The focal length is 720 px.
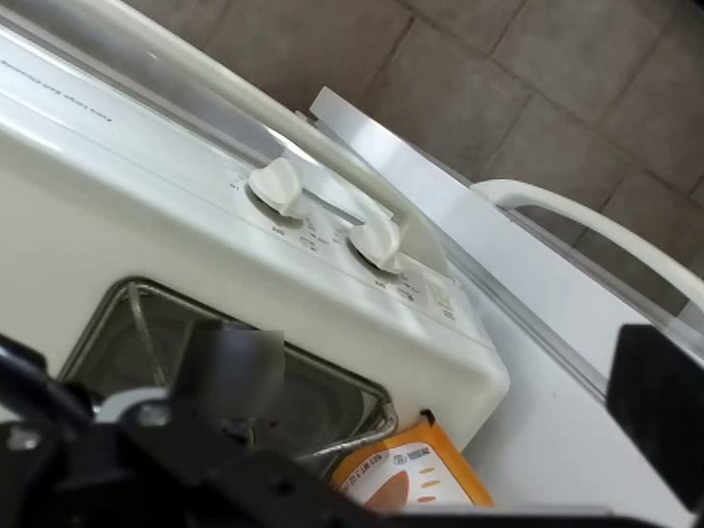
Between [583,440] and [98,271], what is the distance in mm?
348

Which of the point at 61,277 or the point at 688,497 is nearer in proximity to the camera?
the point at 688,497

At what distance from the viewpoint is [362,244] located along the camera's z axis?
54.5 cm

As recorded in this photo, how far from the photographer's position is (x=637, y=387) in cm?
15.5

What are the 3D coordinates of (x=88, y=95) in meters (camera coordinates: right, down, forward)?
(-0.174, -0.111, 0.464)

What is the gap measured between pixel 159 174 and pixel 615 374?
340 mm

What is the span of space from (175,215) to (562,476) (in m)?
0.322

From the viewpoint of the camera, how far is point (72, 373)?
1.460 ft

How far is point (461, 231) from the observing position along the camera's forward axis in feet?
2.405

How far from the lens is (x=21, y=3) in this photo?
462mm

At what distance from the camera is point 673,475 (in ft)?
0.463

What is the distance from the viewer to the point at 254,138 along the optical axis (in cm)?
55.2

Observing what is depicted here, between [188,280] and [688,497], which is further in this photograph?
[188,280]

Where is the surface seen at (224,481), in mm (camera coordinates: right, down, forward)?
(-16, 28, 90)

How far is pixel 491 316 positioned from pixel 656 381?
50.1cm

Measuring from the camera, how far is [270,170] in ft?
1.687

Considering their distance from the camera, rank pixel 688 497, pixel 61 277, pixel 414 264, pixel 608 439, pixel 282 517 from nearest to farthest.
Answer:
pixel 282 517 → pixel 688 497 → pixel 61 277 → pixel 608 439 → pixel 414 264

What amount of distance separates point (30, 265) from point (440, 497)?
0.289m

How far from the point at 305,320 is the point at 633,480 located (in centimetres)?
23.3

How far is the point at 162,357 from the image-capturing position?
461mm

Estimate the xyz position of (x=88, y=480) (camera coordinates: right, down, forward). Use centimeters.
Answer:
(-4.0, 3.3, 10.6)

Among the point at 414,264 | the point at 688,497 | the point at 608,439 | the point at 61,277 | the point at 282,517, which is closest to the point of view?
the point at 282,517

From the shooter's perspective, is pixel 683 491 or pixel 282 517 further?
pixel 683 491
